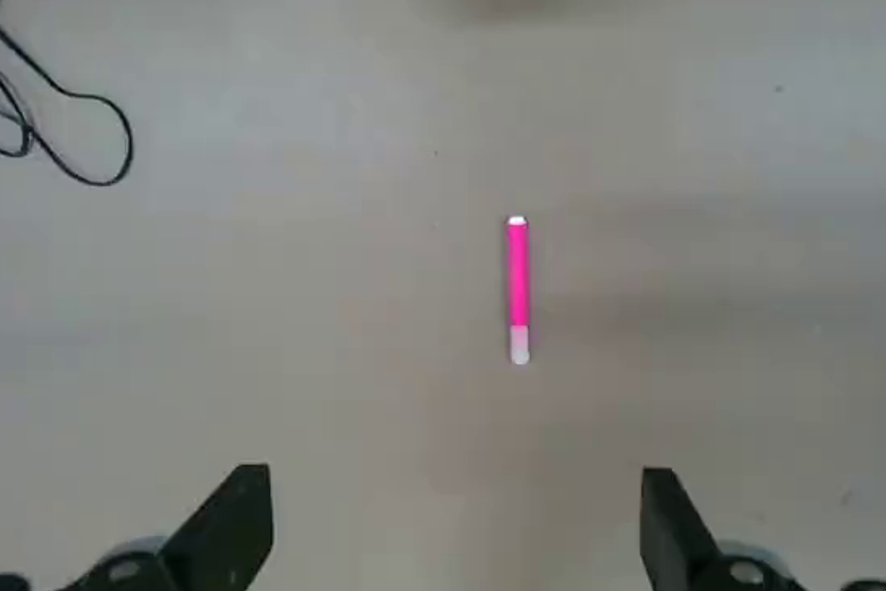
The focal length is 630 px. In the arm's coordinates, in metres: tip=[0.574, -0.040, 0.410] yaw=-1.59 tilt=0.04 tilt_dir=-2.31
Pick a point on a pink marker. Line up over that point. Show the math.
Pink marker: at (517, 224)
Spot straight below the gripper: (478, 260)
Gap right in the picture ≈ 0.033 m
Gap up in the picture ≈ 0.033 m
Picture right, in the arm's axes = (cos(yaw), sin(yaw)) = (cos(-1.59), sin(-1.59)) = (-0.019, -1.000)
Picture up, in the arm's axes = (-sin(yaw), cos(yaw)) = (1.000, -0.019)
Move = gap right × picture right + gap up × picture up = 0.033 × (-0.019, -1.000) + 0.033 × (1.000, -0.019) = (0.032, -0.034) m
New position = tip + move = (0.574, -0.040) + (0.032, -0.034) = (0.606, -0.074) m
Distance to move = √(0.032² + (-0.034)²) = 0.047 m
Lined up already (within 0.02 m)? 0.047 ≥ 0.02, so no
